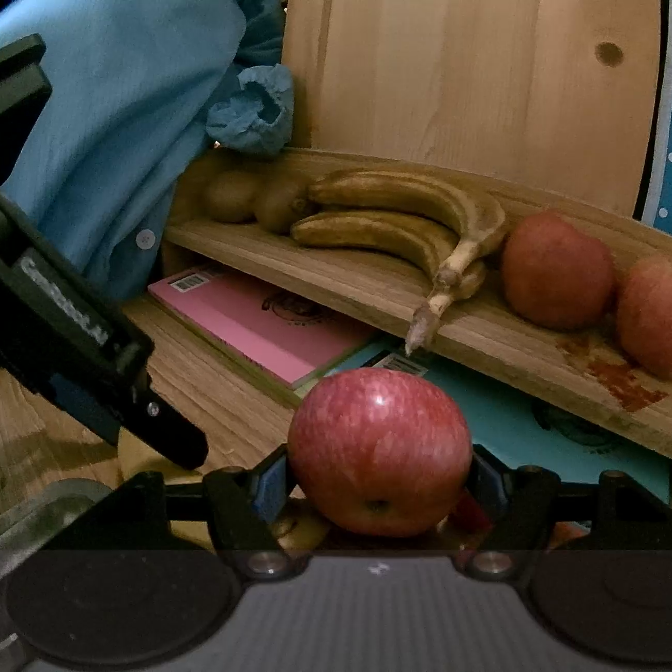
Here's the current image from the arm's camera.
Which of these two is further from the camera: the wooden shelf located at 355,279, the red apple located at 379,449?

the wooden shelf

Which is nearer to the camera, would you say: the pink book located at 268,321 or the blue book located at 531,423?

the blue book

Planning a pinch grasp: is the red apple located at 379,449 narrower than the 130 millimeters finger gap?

yes

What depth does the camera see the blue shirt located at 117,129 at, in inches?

8.5 inches

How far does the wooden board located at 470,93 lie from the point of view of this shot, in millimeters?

231 millimeters

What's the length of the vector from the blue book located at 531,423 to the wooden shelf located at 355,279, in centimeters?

13.5 centimeters

